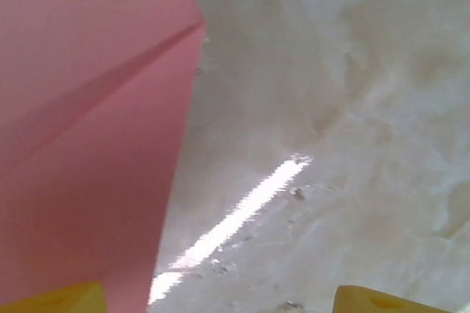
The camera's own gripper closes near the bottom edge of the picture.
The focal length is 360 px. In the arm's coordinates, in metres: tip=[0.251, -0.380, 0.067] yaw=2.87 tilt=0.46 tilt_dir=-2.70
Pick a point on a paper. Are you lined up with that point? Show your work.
Paper: pixel (48, 128)
Going straight down, the gripper lands at: (173, 235)
Offset right in the picture ≈ -0.042 m
Offset up in the picture ≈ 0.042 m
Picture right, in the arm's axes = (cos(yaw), sin(yaw)) = (cos(2.87), sin(2.87)) = (-0.963, 0.268)
Picture up, in the arm's axes = (-sin(yaw), cos(yaw)) = (-0.268, -0.963)
Move = offset right * picture right + offset up * picture up = -0.042 * (-0.963, 0.268) + 0.042 * (-0.268, -0.963) = (0.029, -0.052) m
Target = tip + move = (0.251, -0.380) + (0.029, -0.052) = (0.280, -0.432) m
Length of the move = sqrt(0.029^2 + (-0.052)^2) = 0.060 m
Lined up (within 0.02 m)? 0.060 >= 0.02, so no
